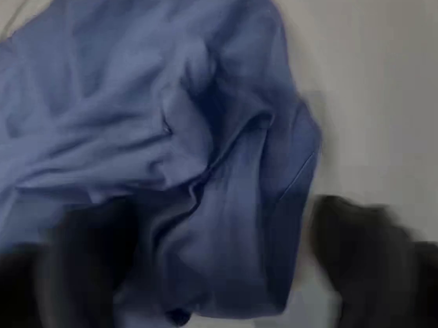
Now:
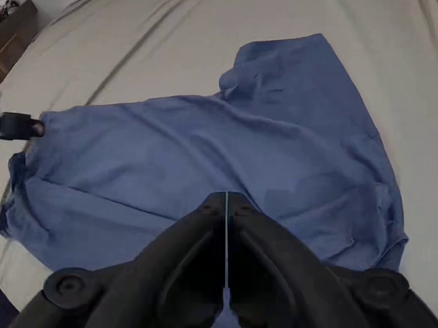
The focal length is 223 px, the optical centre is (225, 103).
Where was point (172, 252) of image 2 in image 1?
on the gripper
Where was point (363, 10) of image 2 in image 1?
out of view
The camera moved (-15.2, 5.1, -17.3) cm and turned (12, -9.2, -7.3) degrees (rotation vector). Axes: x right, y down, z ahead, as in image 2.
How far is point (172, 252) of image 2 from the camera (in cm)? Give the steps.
Match in image 1: it moves with the camera, so can't triangulate
Depth by eye ≈ 6.1 cm
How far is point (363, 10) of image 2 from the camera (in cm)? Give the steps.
Match in image 1: out of view, so can't triangulate
Depth by eye ≈ 40.0 cm
